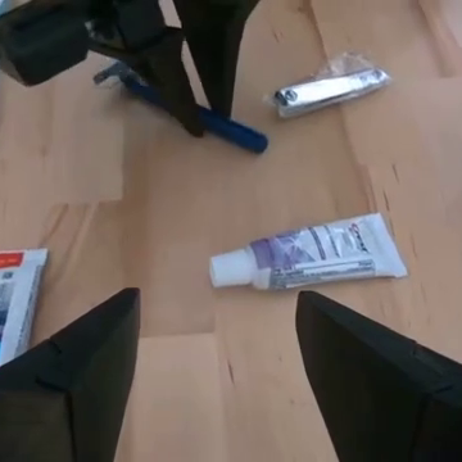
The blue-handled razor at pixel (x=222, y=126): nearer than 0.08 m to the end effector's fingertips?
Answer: No.
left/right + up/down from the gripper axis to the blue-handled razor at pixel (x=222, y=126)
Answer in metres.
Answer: Right: 0.010 m, then up: 0.028 m.
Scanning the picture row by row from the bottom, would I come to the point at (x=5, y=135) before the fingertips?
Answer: No.
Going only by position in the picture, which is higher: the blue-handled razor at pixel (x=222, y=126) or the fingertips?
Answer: The blue-handled razor at pixel (x=222, y=126).
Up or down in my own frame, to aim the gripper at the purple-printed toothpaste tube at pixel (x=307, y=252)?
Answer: Down.
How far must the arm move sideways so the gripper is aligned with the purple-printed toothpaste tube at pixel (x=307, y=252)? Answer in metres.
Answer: Right: 0.048 m.
